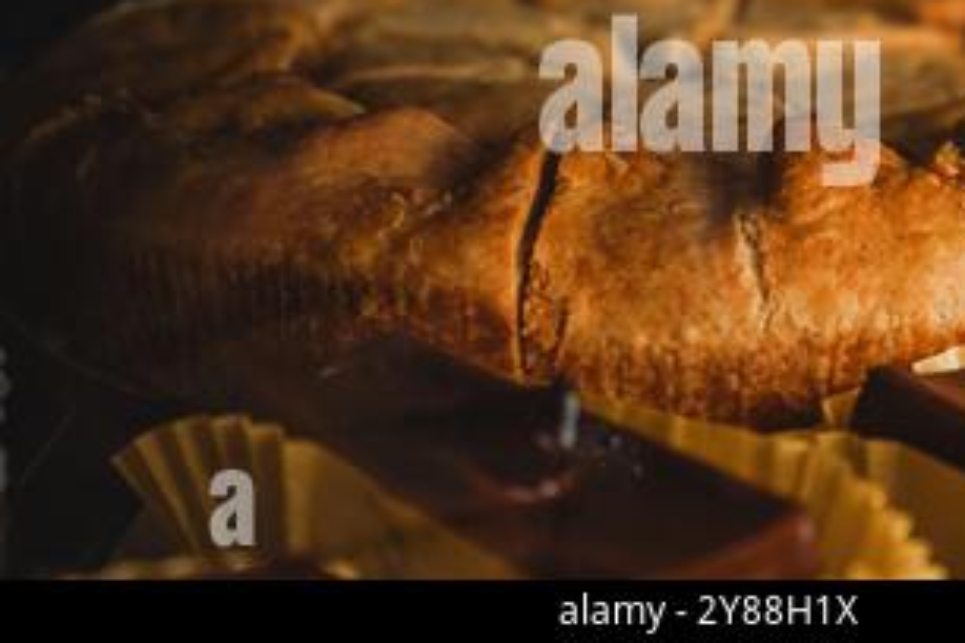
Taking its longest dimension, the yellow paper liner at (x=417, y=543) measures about one hundred twenty millimetres.
